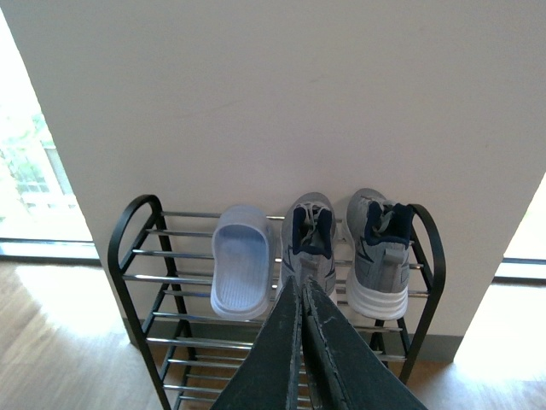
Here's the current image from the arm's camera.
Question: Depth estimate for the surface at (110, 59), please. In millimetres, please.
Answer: The depth is 531 mm.

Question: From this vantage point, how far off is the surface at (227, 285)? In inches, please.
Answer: Looks like 19.1 in.

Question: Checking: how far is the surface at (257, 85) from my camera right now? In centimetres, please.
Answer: 53.6 cm from the camera.

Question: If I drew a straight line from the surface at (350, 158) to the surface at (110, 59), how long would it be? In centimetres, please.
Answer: ~42.2 cm

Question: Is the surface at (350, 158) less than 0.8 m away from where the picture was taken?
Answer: Yes.

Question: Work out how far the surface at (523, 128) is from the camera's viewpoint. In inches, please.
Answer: Roughly 21.4 in.

